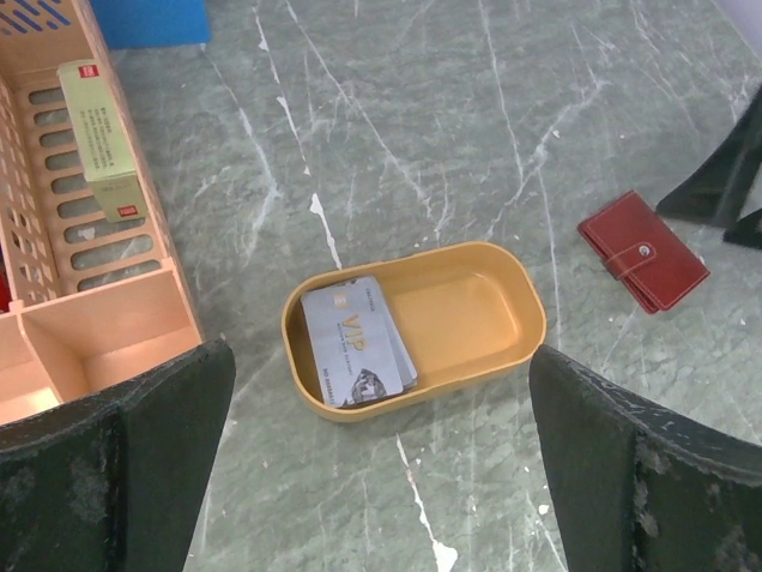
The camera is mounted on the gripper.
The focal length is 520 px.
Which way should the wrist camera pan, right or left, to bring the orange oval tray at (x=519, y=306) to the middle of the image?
Right.
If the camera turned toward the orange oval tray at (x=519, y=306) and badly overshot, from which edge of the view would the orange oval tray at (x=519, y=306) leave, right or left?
Left.
